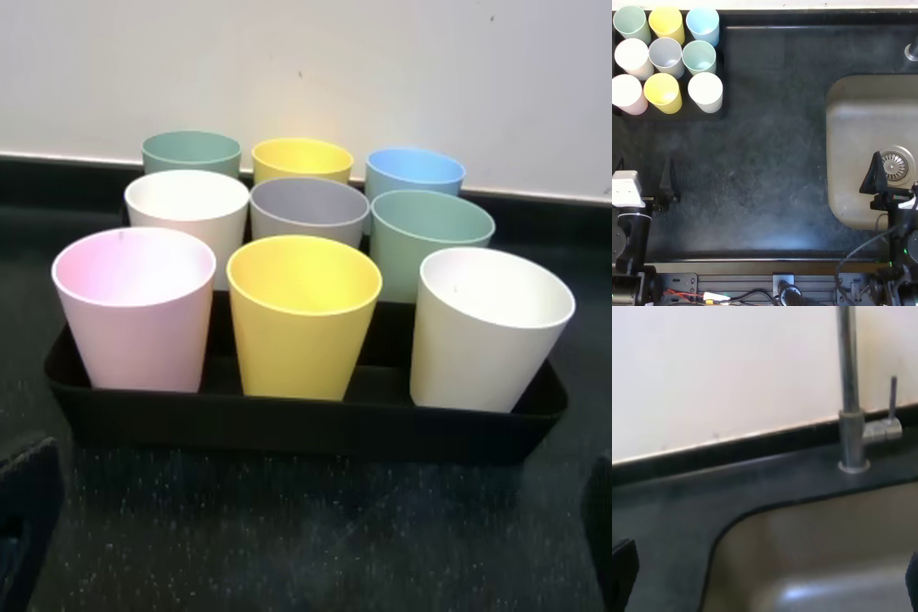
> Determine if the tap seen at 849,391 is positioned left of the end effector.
No
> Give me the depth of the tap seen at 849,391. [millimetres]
364 millimeters
